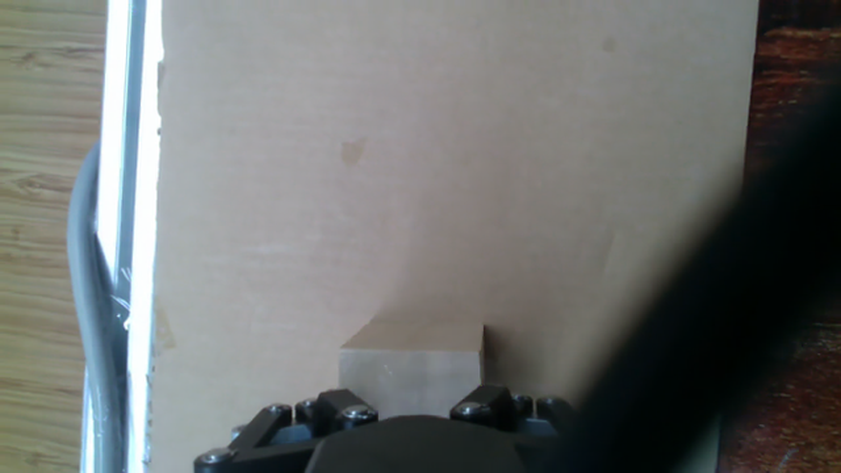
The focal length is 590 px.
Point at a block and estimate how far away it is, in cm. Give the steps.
Location: (410, 361)
Endpoints: (339, 369), (482, 369)
Size in pixels = 482 − 339 = 143 px
Actual size ≈ 5.7 cm
Distance from the camera = focal length × actual size / size in pixels = 590 × 5.7 / 143 = 23.5 cm
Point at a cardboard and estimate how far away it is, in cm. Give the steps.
Location: (444, 162)
Endpoints: (158, 235), (693, 235)
Size in pixels = 693 − 158 = 535 px
Actual size ≈ 27.0 cm
Distance from the camera = focal length × actual size / size in pixels = 590 × 27.0 / 535 = 29.8 cm
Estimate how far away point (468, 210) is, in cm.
29.3
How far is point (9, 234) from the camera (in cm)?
134.0
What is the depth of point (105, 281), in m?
0.324
